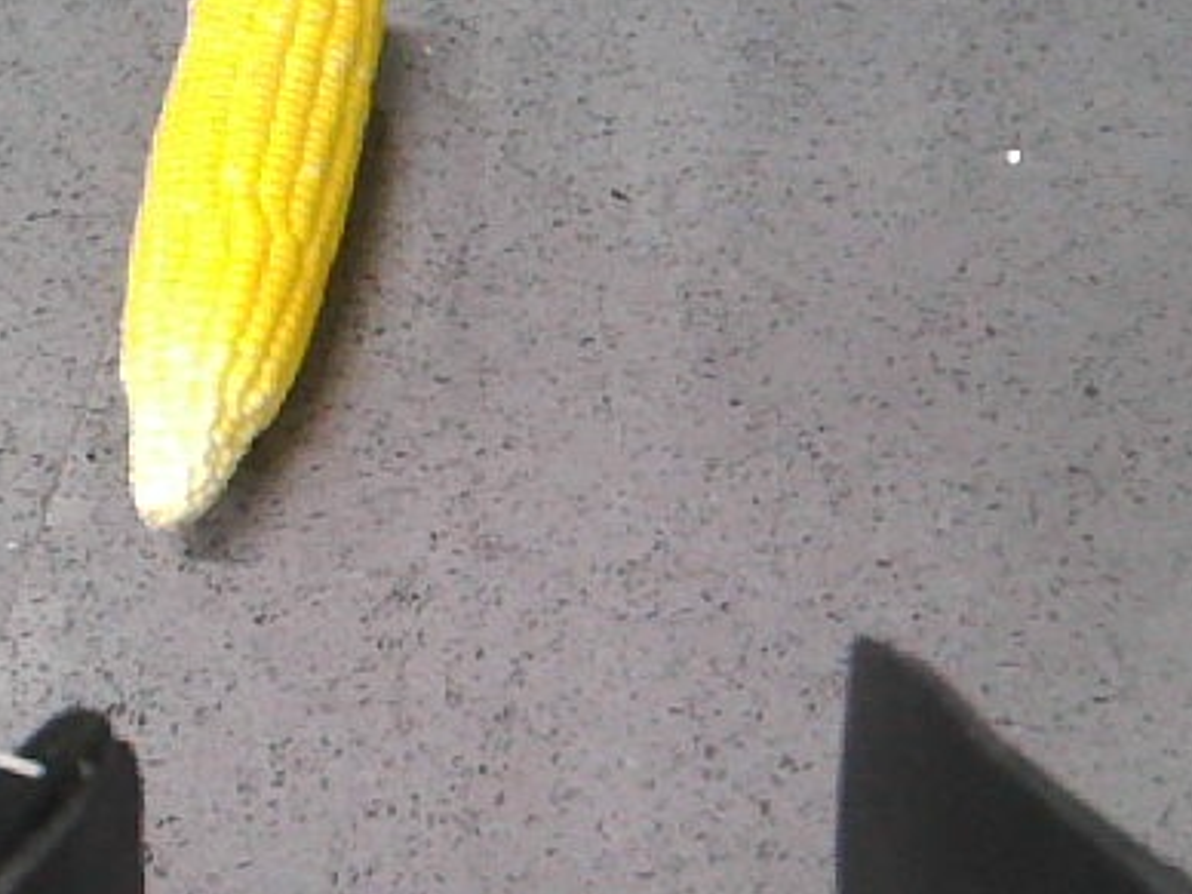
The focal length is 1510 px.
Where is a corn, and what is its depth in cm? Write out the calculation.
Location: (256, 139)
Edges: (143, 204), (335, 245)
Span in the image = √((335 - 143)² + (245 - 204)²) = 196 px
Physical span ≈ 4.5 cm
Distance from the camera = focal length · physical span / span in the image = 1510 · 4.5 / 196 = 34.7 cm
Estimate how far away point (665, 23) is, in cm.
44.6
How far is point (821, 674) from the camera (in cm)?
31.3
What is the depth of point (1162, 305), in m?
0.373
